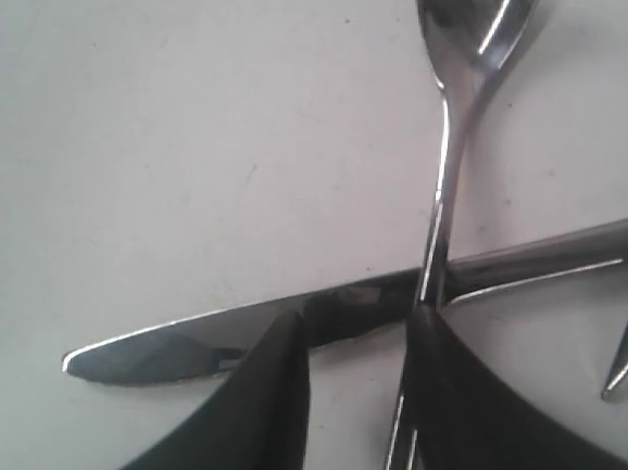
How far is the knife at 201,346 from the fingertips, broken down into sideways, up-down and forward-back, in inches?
1.4 inches to the left; 0.0 inches up; 0.5 inches forward

